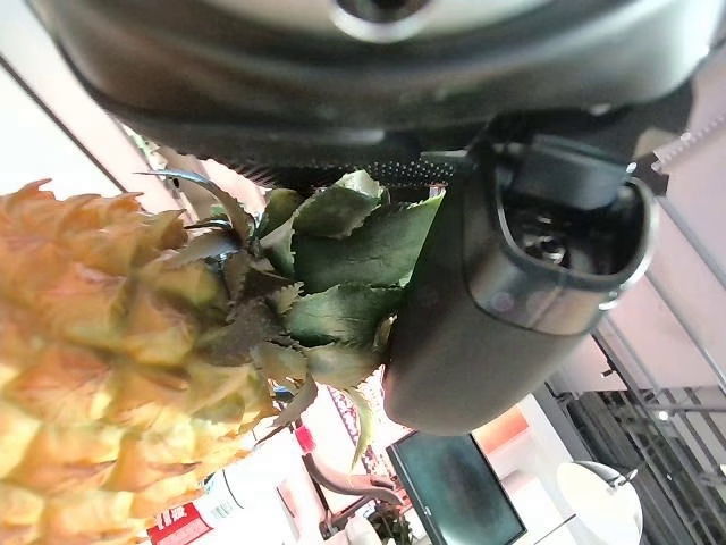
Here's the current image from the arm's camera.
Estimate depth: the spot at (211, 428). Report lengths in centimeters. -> approx. 8.0 centimeters
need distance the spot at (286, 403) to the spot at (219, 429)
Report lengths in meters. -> approx. 0.021 meters
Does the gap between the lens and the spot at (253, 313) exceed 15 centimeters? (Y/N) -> N
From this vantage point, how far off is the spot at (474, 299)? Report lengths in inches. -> approx. 2.1 inches
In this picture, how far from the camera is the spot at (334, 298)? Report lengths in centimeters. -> approx. 7.6 centimeters
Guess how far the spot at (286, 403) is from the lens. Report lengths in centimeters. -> approx. 9.8 centimeters
